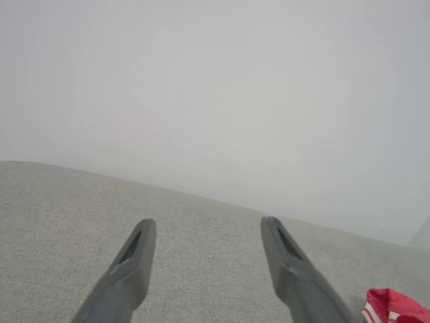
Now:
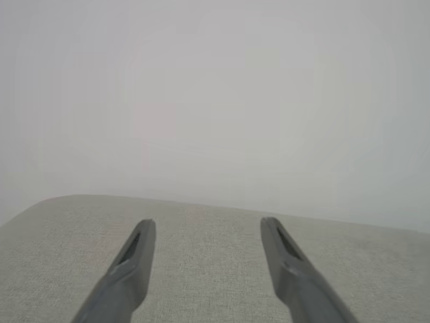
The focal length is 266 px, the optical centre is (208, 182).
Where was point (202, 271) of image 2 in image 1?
[160, 264]
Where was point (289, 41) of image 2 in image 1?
[280, 28]
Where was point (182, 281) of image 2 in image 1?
hidden
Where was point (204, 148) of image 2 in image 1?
[176, 128]
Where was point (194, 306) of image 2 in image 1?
[148, 305]
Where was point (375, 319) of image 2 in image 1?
out of view
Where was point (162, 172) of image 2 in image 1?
[126, 149]
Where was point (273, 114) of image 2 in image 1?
[253, 103]
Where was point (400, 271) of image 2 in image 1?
[360, 279]
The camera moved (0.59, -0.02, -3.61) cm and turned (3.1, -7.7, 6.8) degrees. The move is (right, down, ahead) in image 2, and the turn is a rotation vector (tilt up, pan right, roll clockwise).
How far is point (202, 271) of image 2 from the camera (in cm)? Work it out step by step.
In image 1: (160, 264)
Lens distortion: small
Corrected for the turn = (160, 264) rotated by (-3.1, 7.7, -6.8) degrees = (207, 282)
Shift in y = 282 - 271 = 11 px
Pixels from centre = 282 - 182 = 100 px
Depth = (focal length * move down - pixels from centre * move ahead) / shift = (266 * (-0.02) - 100 * (-3.61)) / 11 = (-5.32 - (-361)) / 11 = 355.68 / 11 = 32.3 cm
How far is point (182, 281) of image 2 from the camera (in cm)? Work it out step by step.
In image 1: hidden, so can't triangulate
Depth by eye ~ 29.9 cm
